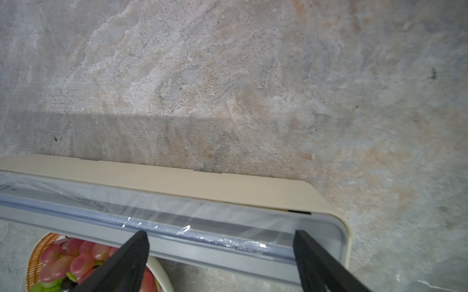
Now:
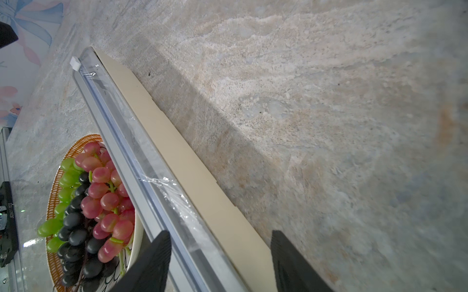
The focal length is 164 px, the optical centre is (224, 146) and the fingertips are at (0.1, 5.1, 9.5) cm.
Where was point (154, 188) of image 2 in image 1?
[142, 218]
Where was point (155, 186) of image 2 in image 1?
[142, 215]
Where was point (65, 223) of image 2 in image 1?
out of view
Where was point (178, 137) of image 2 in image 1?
[131, 166]
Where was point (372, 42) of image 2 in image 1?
out of view
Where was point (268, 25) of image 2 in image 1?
[132, 14]
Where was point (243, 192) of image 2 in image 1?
[215, 159]
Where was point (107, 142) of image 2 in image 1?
[62, 229]
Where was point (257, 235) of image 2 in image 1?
[248, 175]
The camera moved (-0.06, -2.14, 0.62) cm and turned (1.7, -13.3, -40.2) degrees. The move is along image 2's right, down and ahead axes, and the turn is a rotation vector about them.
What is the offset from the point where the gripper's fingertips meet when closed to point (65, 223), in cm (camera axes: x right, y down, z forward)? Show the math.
Same point in image 1: out of view, so can't triangulate
Depth by eye ≈ 19.8 cm
Right of the camera ≈ -19.2 cm
Down from the camera ≈ 8.8 cm
From the fingertips = (right, down, depth) − fingertips = (-19.2, 8.8, 19.8) − (0.1, 5.1, 9.5) = (-19.3, 3.7, 10.3) cm
If I closed now, would that point be between the fingertips? no
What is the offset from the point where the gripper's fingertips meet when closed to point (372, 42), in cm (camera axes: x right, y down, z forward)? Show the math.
Same point in image 1: out of view, so can't triangulate
Depth by eye ≈ 13.6 cm
Right of the camera ≈ 12.4 cm
Down from the camera ≈ -8.1 cm
From the fingertips = (right, down, depth) − fingertips = (12.4, -8.1, 13.6) − (0.1, 5.1, 9.5) = (12.3, -13.2, 4.1) cm
If I closed now, would that point be between the fingertips? no
